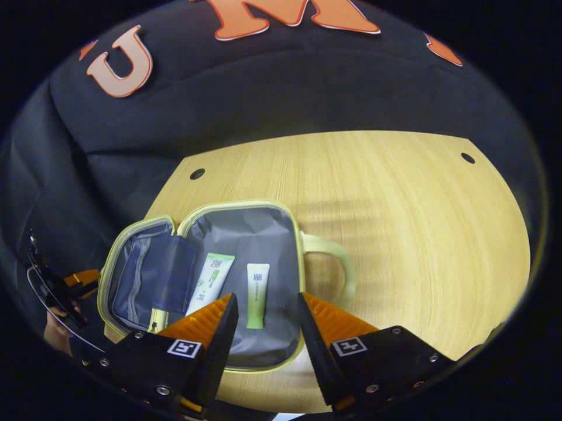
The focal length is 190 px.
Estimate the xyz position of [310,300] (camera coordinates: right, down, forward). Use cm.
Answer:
(2.4, 7.9, 13.0)

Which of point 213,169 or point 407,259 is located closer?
point 407,259

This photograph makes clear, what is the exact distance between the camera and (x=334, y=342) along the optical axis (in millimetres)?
67

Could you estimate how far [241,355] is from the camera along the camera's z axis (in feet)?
0.66

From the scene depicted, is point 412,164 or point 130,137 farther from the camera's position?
point 130,137

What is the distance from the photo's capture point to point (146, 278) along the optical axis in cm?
29.1

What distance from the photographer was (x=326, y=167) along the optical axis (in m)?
0.45

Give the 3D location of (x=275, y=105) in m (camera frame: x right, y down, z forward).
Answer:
(-0.008, -0.312, 0.424)

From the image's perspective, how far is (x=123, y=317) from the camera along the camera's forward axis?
225mm

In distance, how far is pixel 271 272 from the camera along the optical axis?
29.7 centimetres

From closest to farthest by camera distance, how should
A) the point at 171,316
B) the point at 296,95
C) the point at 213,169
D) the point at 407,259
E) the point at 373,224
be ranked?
1. the point at 171,316
2. the point at 407,259
3. the point at 373,224
4. the point at 296,95
5. the point at 213,169

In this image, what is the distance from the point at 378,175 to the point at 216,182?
1.385 ft

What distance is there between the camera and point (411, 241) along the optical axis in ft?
0.93

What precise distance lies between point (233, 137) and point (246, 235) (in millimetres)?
376

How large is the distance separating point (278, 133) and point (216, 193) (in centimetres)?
27.6

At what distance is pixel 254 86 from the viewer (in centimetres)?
36.6

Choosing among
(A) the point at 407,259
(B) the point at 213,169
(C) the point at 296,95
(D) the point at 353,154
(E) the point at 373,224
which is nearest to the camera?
(A) the point at 407,259

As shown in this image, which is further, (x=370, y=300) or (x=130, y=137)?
(x=130, y=137)

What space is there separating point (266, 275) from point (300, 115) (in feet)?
1.48

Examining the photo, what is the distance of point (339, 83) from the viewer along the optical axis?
0.34 m

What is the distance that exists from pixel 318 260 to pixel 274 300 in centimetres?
10.3

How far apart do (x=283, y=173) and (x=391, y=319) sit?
42.6 cm

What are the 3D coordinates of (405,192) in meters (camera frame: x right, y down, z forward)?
(0.279, -0.047, 0.354)
